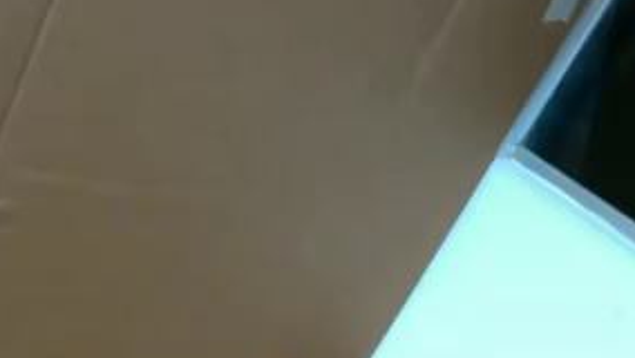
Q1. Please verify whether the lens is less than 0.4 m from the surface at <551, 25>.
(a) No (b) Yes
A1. a

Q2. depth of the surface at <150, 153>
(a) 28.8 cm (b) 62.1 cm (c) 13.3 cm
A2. b

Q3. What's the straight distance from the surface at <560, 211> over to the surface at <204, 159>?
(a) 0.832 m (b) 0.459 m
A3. b

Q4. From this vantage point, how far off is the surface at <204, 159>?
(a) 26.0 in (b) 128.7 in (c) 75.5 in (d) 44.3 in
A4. a

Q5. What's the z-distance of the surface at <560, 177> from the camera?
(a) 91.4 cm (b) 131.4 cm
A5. a

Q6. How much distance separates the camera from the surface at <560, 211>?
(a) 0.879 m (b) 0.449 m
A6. a

